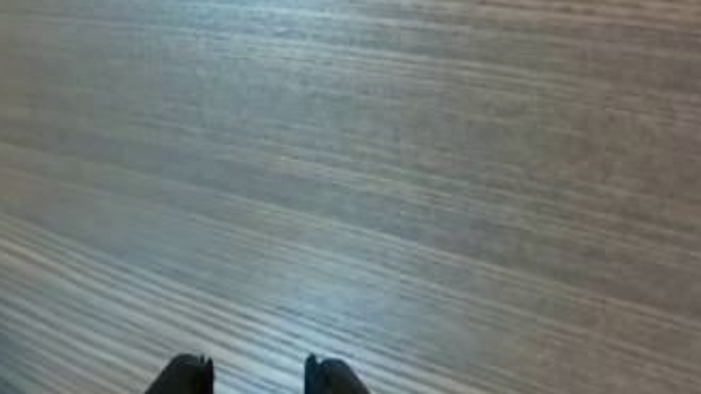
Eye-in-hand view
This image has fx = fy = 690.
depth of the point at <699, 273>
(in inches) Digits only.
8.4
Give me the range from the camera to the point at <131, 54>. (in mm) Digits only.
280
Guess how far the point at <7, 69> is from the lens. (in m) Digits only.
0.315
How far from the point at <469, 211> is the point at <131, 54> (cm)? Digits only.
15.3
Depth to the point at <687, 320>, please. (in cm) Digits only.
21.8
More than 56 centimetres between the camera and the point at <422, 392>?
no
